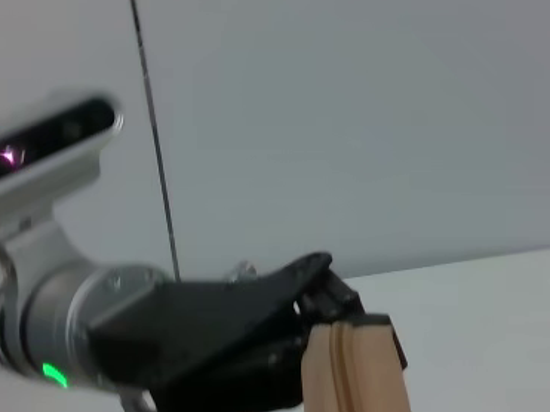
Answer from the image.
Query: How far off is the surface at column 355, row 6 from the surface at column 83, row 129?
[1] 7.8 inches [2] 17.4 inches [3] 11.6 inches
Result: 2
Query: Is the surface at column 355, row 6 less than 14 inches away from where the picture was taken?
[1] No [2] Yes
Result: 1
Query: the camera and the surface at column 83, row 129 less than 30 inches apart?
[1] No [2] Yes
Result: 2
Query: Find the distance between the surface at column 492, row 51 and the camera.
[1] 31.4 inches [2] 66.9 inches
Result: 1
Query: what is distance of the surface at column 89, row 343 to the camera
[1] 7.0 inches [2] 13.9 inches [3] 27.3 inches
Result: 2
